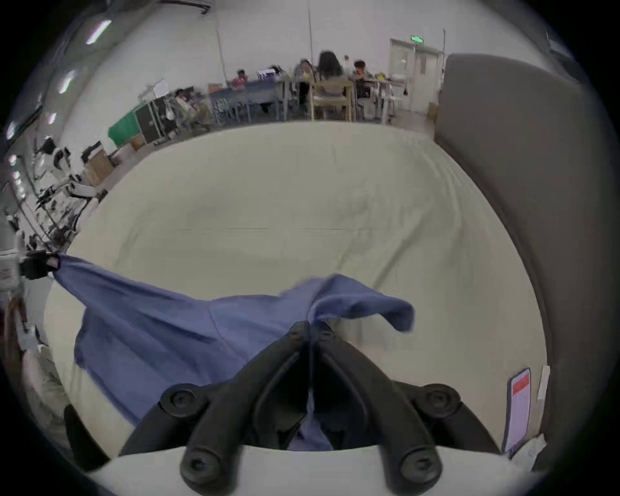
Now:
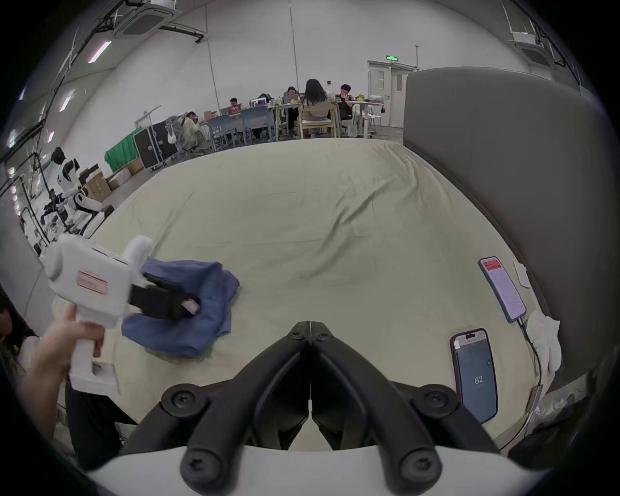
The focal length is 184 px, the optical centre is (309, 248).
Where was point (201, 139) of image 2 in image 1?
[203, 114]
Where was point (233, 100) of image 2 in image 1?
[241, 71]
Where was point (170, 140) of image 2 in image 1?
[169, 117]
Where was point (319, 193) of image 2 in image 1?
[307, 238]
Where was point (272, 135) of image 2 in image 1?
[280, 110]
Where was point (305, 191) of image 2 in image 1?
[286, 230]
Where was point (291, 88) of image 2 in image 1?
[304, 61]
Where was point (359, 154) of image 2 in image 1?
[378, 152]
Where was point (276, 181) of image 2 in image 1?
[250, 200]
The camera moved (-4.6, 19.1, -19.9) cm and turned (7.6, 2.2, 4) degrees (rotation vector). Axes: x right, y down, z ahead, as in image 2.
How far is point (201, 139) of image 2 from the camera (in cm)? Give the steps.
In image 1: (203, 114)
Lens distortion: too large to triangulate
Estimated depth: about 320.7 cm
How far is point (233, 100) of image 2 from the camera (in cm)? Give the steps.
In image 1: (241, 71)
Lens distortion: too large to triangulate
Estimated depth: about 371.4 cm
